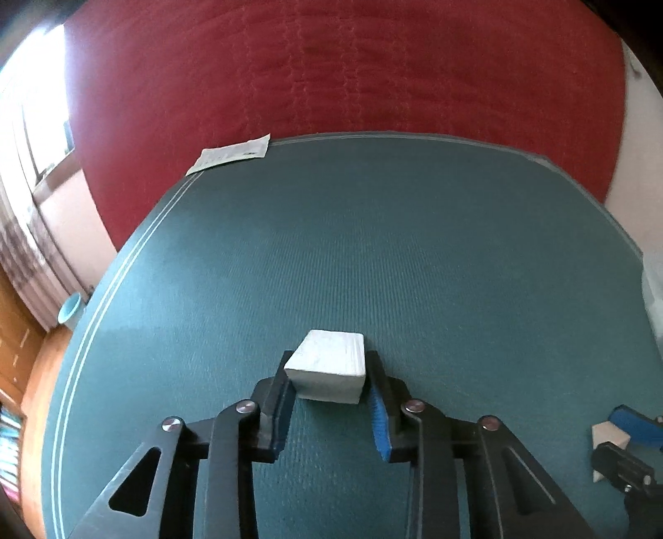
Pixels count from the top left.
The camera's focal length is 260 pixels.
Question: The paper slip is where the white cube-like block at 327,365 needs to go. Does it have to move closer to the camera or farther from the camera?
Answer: farther

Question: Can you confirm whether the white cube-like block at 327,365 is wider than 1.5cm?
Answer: yes

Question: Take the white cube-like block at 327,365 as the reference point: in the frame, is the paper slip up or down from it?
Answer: up

